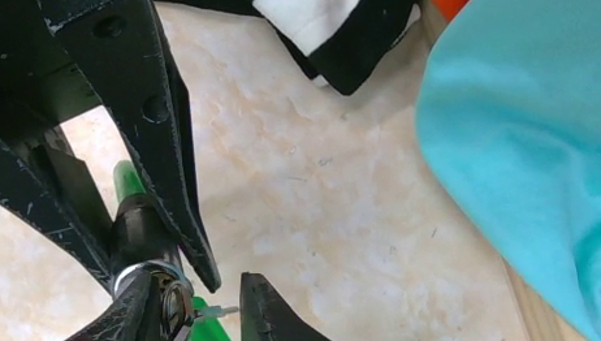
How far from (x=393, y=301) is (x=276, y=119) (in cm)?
15.6

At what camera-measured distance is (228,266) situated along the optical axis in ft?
1.31

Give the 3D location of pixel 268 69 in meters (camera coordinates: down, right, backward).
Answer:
(-0.077, -0.026, -0.439)

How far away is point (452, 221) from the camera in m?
0.41

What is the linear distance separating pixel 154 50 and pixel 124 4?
0.02 meters

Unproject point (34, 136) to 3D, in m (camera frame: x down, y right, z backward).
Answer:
(-0.011, -0.080, -0.160)

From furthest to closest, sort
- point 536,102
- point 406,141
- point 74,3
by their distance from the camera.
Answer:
point 406,141, point 536,102, point 74,3

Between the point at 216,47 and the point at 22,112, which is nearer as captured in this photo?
the point at 22,112

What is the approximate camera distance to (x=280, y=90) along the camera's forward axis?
1.427 ft

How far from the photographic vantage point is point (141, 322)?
0.10 meters

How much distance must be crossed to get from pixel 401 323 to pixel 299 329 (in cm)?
31.0

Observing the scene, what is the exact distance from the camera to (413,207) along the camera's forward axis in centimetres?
41.4

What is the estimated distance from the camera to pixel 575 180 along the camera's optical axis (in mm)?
386

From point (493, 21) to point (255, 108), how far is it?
0.19 metres

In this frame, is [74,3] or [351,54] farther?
[351,54]

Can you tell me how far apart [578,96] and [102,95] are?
24.7 cm

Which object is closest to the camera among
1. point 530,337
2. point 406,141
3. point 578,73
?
point 578,73

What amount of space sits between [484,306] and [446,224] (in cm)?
6.1

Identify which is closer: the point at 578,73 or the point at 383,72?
the point at 578,73

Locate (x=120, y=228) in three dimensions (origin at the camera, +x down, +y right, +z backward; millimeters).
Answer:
(19, -58, -176)

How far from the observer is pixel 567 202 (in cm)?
37.4

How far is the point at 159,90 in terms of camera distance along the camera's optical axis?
14.4cm

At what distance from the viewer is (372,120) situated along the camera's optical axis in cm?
43.0
